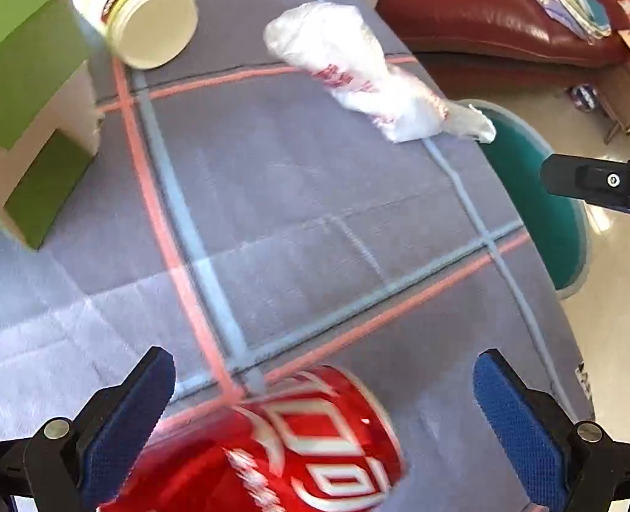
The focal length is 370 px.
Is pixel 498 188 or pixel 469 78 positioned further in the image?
pixel 469 78

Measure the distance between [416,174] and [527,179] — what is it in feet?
0.995

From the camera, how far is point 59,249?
141 millimetres

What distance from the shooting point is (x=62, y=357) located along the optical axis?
0.412 ft

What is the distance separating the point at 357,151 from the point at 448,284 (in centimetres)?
9.2

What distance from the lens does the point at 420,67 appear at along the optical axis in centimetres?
26.6

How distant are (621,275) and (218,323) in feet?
5.073

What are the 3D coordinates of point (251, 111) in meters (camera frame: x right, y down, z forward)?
(-0.036, -0.082, 0.200)

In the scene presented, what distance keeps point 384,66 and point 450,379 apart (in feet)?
0.566

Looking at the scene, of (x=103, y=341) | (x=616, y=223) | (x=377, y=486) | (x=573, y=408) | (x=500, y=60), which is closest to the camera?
(x=377, y=486)

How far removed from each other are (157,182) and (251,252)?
0.059 metres

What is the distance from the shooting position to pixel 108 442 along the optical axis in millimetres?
68

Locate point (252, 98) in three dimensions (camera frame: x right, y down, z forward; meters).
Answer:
(-0.037, -0.093, 0.204)

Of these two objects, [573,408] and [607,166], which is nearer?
[607,166]

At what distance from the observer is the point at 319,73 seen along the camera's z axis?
0.589 ft

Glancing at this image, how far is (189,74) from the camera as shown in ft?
0.648

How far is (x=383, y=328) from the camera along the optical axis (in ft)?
0.574

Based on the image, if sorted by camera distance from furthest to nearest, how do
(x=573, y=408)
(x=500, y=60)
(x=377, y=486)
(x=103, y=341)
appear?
(x=500, y=60) → (x=573, y=408) → (x=103, y=341) → (x=377, y=486)

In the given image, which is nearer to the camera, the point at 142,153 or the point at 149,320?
the point at 149,320

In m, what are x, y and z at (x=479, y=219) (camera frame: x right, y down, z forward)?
(0.105, -0.023, 0.222)

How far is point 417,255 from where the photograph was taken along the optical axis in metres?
0.197

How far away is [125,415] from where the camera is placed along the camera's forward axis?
3.01 inches
